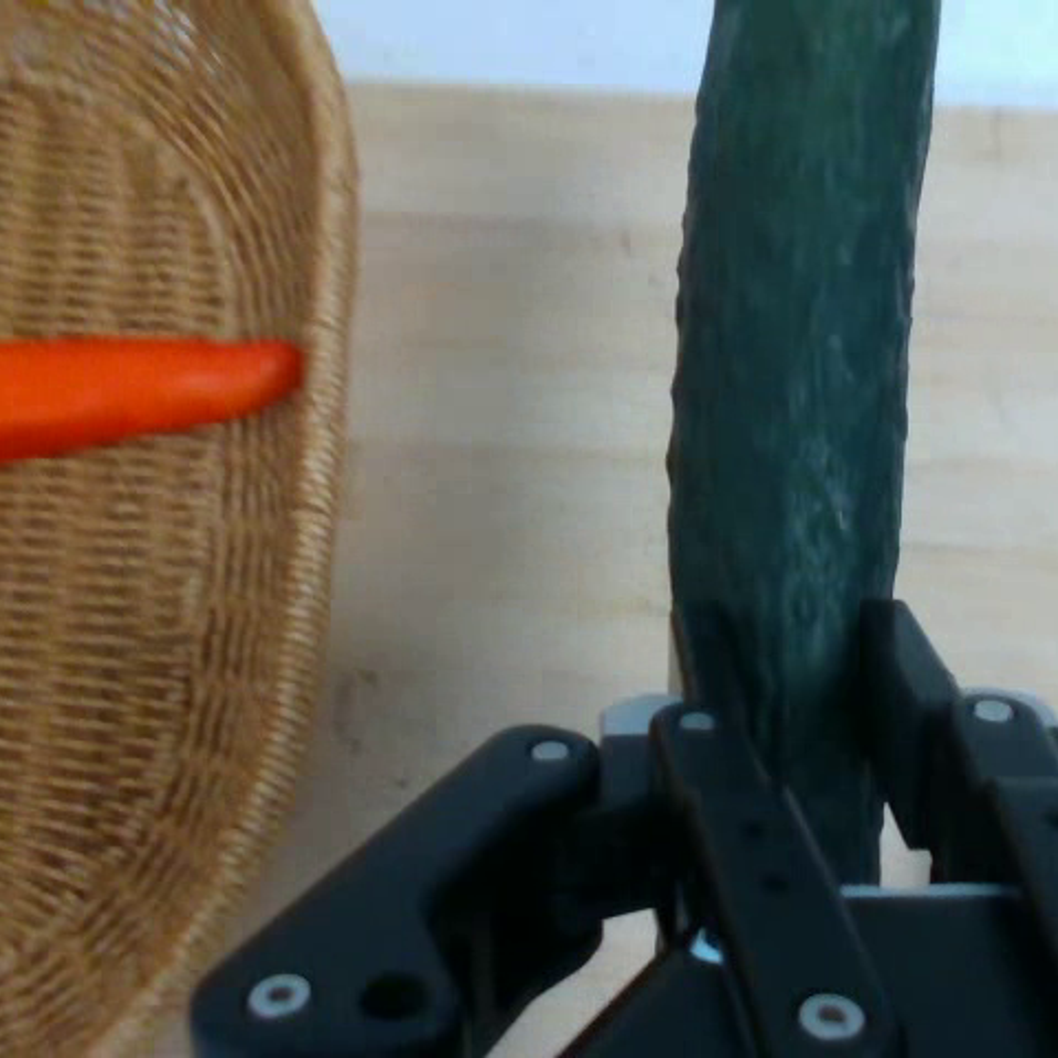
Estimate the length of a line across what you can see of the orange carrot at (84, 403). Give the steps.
Actual size ~ 3.0 cm
Edge pixels: (71, 338), (93, 446)
Apparent size = sqrt((93 - 71)**2 + (446 - 338)**2) = 110 px
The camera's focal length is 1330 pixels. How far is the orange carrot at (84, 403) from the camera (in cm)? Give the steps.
Distance from the camera = focal length * actual size / apparent size = 1330 * 3.0 / 110 = 36.3 cm
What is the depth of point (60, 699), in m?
0.361
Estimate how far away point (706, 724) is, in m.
0.143
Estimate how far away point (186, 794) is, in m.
0.354
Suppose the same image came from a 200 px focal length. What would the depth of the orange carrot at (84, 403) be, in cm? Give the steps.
Distance from the camera = focal length * actual size / apparent size = 200 * 3.0 / 110 = 5.5 cm
